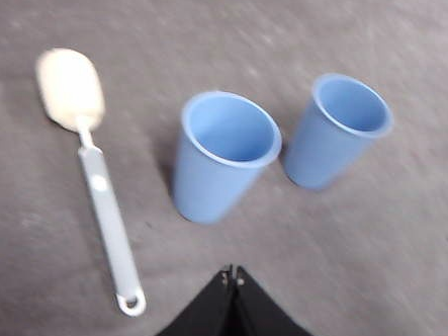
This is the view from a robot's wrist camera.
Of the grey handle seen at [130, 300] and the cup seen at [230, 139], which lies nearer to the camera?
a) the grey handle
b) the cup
a

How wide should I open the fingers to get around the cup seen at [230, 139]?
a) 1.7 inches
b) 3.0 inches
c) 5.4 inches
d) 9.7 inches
b

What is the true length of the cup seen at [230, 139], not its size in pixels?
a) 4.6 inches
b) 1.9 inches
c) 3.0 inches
a

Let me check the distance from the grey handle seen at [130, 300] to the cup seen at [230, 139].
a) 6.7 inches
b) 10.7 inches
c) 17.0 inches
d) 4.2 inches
a

